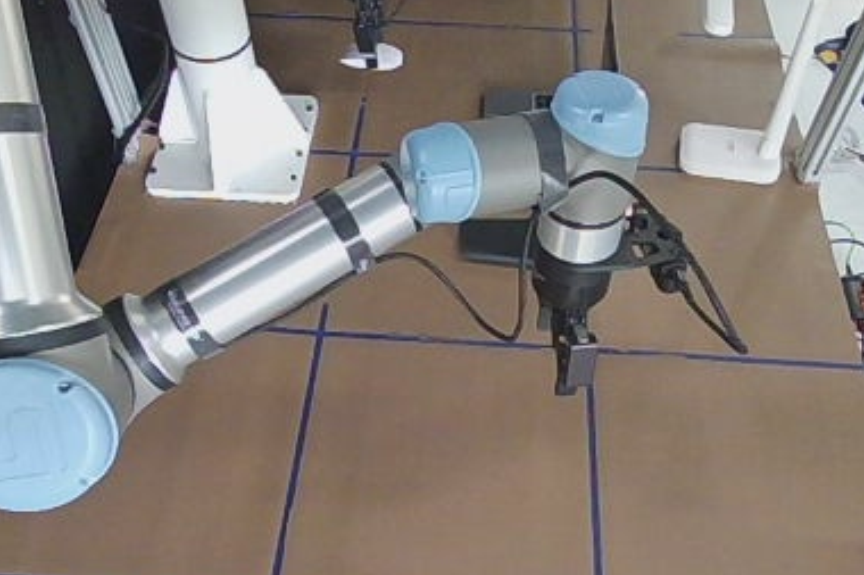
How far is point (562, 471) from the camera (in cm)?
112.1
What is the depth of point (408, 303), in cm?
128.9
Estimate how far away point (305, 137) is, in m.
1.470
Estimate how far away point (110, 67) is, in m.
1.336
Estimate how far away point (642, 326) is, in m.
1.260
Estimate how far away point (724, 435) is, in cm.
115.6
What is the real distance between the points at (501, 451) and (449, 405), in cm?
10.1
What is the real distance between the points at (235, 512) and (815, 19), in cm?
109.5
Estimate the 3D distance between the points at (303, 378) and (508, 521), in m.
0.361
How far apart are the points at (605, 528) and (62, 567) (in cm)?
68.5
